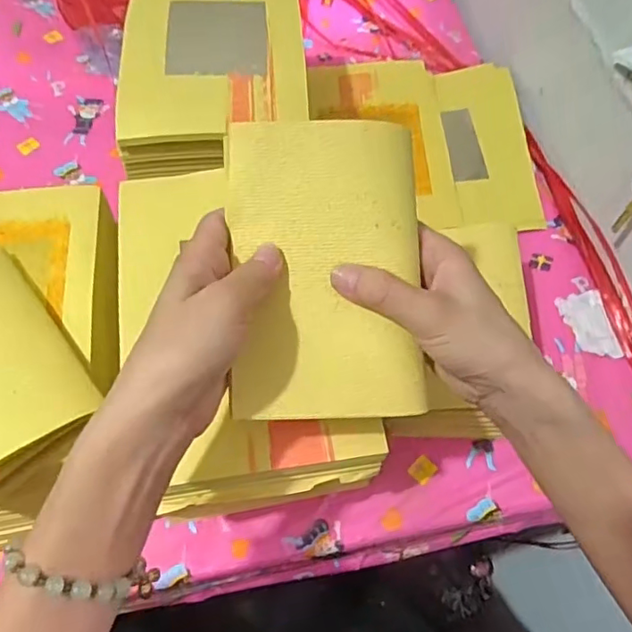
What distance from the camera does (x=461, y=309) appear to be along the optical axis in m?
0.291

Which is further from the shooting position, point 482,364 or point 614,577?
point 614,577

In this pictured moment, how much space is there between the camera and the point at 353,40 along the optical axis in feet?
2.325

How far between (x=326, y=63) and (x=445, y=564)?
0.838 metres

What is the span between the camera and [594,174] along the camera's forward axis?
1.777 ft

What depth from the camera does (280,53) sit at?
497 millimetres

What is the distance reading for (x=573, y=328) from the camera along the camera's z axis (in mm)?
511

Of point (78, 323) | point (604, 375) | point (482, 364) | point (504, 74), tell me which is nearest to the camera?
point (482, 364)

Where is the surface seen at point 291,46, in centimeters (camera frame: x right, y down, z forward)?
(-2.2, -24.6, 50.2)

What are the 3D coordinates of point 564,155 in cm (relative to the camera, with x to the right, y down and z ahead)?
(26.6, -17.1, 58.8)

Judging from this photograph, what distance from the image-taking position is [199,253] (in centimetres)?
27.6

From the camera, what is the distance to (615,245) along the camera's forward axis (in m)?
0.526

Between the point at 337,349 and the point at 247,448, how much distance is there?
0.289 ft

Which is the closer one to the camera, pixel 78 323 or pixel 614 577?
pixel 614 577

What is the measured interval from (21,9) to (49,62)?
0.108 meters

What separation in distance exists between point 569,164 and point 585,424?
1.257ft

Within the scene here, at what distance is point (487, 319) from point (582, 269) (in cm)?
31.3

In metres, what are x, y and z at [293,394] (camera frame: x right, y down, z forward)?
(-0.012, 0.042, 0.297)

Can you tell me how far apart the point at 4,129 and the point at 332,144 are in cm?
48.6

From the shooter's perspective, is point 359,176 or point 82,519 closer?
point 82,519

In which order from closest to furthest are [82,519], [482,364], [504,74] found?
[82,519] → [482,364] → [504,74]

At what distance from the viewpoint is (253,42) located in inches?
19.76

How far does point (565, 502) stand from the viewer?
0.317 meters
